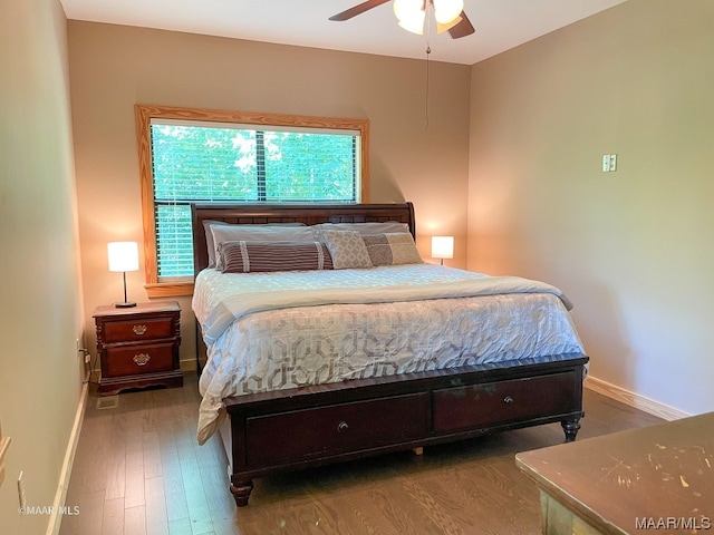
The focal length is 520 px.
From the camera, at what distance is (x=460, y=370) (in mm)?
2537

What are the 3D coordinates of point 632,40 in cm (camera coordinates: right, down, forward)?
(175, -144, 327)

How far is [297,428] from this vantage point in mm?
2264

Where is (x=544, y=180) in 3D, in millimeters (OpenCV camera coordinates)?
(1470, -685, 4031)

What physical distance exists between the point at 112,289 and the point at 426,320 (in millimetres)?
2615

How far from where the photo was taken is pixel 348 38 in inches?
160

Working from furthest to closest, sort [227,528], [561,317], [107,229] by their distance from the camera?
[107,229], [561,317], [227,528]

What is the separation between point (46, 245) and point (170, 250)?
184 cm

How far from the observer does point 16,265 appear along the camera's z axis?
5.44 feet

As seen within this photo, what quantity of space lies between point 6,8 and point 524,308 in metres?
2.50

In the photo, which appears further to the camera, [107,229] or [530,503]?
[107,229]

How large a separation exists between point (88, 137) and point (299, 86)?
1669mm

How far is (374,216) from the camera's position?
4.46 metres

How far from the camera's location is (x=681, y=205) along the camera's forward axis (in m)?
3.01

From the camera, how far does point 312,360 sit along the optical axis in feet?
7.57

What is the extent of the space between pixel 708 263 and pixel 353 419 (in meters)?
2.18

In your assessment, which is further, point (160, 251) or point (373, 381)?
point (160, 251)

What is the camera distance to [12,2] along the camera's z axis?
182 cm

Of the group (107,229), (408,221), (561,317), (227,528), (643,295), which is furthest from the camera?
(408,221)

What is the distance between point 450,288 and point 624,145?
5.55ft

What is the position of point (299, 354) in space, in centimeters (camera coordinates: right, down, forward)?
(-25, 39, 228)

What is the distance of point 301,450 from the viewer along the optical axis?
2.28m

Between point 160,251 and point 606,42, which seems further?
point 160,251
